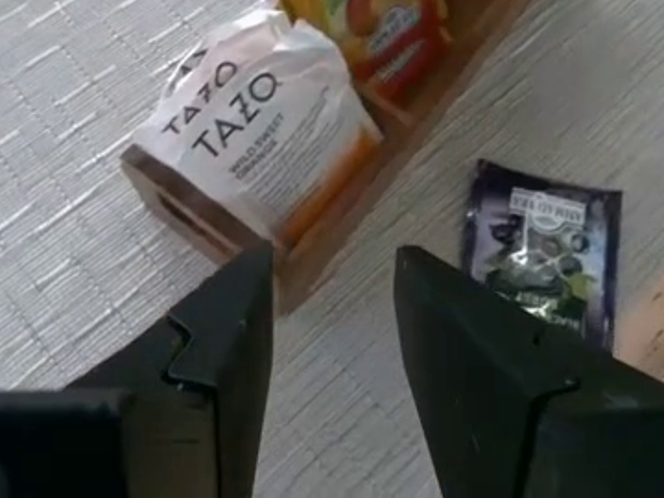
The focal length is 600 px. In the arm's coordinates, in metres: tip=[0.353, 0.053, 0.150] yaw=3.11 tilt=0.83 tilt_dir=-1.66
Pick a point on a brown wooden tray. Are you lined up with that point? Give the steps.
Brown wooden tray: pixel (334, 229)
Going straight down, the gripper lands at: (297, 383)
Gap right in the image ≈ 0.012 m
Gap up in the image ≈ 0.051 m
Image right, in the arm's axes = (cos(yaw), sin(yaw)) = (cos(3.11), sin(3.11)) = (-1.000, 0.032)
Image up, in the arm's axes = (-sin(yaw), cos(yaw)) = (-0.032, -1.000)
Move = gap right × image right + gap up × image up = 0.012 × (-1.000, 0.032) + 0.051 × (-0.032, -1.000) = (-0.014, -0.051) m
Target = tip + move = (0.353, 0.053) + (-0.014, -0.051) = (0.339, 0.002) m
Distance to move = √((-0.014)² + (-0.051)²) = 0.053 m
Lined up (within 0.02 m)? 0.053 ≥ 0.02, so no
